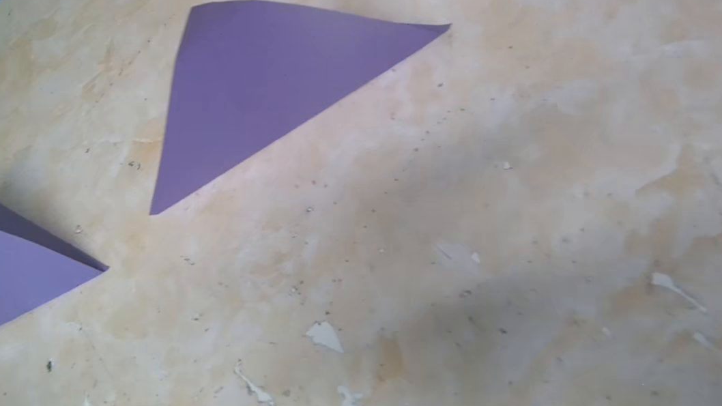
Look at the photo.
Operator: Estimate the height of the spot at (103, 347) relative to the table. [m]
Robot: roughly 0.000m
